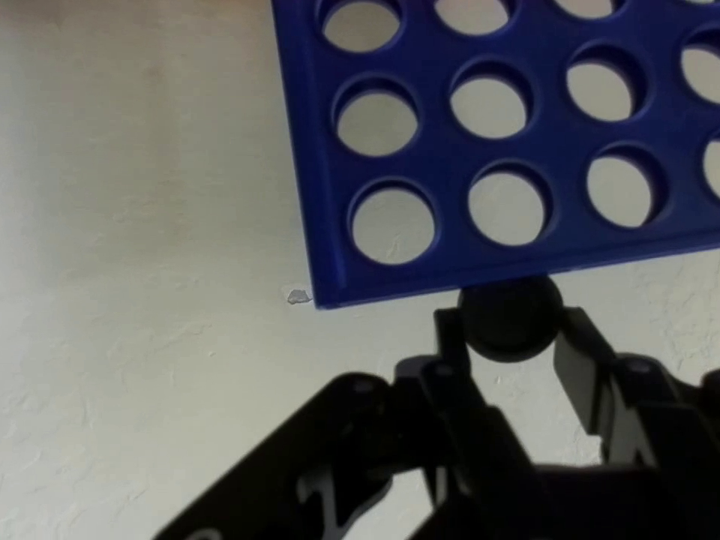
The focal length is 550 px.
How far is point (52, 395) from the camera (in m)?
0.310
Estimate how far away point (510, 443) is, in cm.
9.4
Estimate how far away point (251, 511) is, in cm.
8.5
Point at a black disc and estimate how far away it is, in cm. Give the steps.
Position in the image: (510, 322)
Endpoints: (506, 280), (520, 360)
Apparent size = sqrt((520 - 506)**2 + (360 - 280)**2) = 81 px
True size ~ 2.4 cm
Depth = focal length * true size / apparent size = 550 * 2.4 / 81 = 16.3 cm
